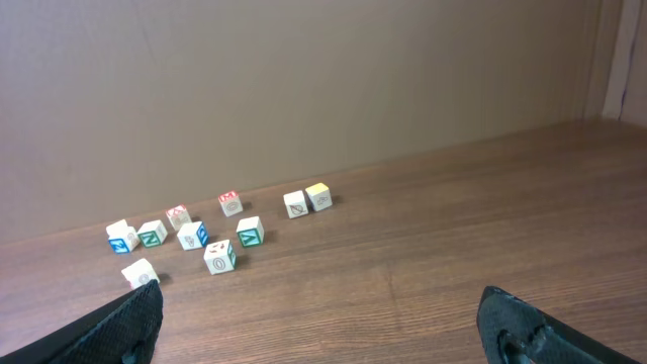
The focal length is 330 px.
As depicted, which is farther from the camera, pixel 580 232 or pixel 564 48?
pixel 564 48

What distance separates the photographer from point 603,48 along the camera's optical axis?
0.561 m

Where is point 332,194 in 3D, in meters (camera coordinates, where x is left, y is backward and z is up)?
(-0.020, -0.555, -0.023)

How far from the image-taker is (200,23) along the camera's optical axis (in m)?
0.515

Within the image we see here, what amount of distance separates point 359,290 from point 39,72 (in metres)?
0.608

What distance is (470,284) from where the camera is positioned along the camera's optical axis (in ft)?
1.061

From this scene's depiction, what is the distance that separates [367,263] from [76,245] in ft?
1.761

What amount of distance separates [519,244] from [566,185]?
152 mm

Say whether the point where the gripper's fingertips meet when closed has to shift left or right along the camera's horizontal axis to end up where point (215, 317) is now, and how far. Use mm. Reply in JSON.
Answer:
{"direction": "left", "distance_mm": 114}

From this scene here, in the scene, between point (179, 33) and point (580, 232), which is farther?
point (179, 33)

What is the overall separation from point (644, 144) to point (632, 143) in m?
0.013

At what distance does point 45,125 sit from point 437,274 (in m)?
0.673

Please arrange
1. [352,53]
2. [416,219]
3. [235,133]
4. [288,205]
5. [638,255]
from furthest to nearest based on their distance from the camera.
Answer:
[235,133], [352,53], [288,205], [416,219], [638,255]

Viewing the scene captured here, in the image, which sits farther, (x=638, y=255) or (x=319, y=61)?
(x=319, y=61)

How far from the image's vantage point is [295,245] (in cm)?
44.6

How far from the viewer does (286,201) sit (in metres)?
0.505

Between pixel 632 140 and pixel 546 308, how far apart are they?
409 mm

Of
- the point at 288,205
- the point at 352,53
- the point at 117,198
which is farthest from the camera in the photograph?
the point at 117,198

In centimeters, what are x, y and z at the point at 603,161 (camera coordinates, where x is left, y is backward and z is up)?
(-40.9, -46.9, 2.8)

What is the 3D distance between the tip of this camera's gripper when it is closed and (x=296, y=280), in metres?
0.301

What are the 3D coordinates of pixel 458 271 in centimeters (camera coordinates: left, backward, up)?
(-14.4, -34.2, -9.5)

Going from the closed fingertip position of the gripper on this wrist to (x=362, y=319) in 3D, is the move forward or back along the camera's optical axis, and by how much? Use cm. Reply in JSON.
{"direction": "forward", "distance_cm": 21.9}

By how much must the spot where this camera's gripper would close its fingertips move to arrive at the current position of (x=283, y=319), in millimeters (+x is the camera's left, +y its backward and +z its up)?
(38, -241, -107)

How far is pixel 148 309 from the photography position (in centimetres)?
8.7

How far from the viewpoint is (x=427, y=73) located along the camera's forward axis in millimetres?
570

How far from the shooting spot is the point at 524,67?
1.887 feet

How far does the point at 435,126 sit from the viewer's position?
0.614 m
